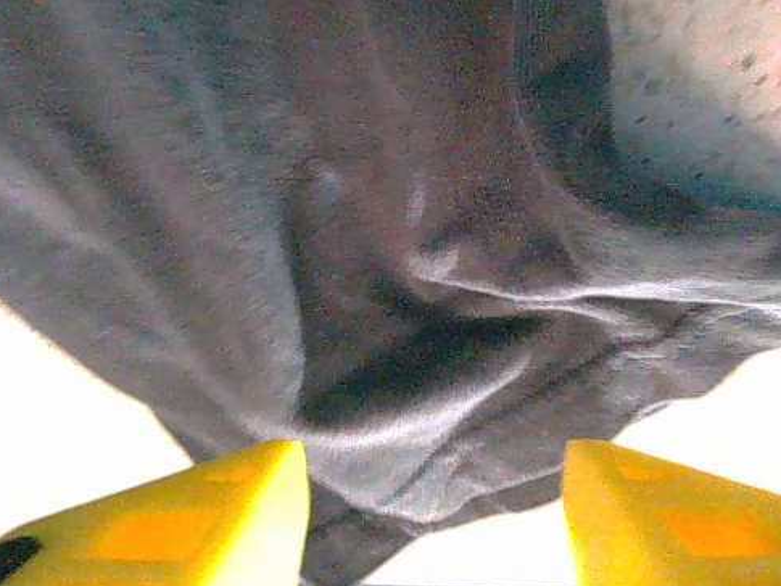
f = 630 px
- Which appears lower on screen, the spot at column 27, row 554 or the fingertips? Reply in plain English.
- The spot at column 27, row 554 is lower in the 2D image.
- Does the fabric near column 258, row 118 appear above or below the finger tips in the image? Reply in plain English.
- In the image, the fabric near column 258, row 118 is above the finger tips.
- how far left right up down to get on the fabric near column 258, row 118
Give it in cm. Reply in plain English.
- The sideways and vertical offset from the gripper's axis to the fabric is 4.1 centimeters to the left and 3.1 centimeters up.
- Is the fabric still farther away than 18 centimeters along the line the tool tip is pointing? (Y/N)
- N.
